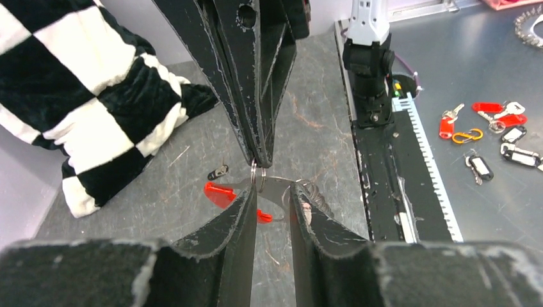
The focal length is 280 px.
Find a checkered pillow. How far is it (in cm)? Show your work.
Position in the image: (93, 103)
Edge pixels: (16, 135), (129, 32)
Apparent span = √((129 - 16)² + (135 - 32)²) = 153 px
Actual span ≈ 32.3 cm
Distance from the camera = focal length · actual span / apparent span = 280 · 32.3 / 153 = 59.1 cm
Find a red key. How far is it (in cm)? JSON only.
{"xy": [487, 107], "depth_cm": 51.9}
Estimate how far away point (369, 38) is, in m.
0.47
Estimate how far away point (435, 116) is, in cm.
53.7
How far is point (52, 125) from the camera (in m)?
0.54
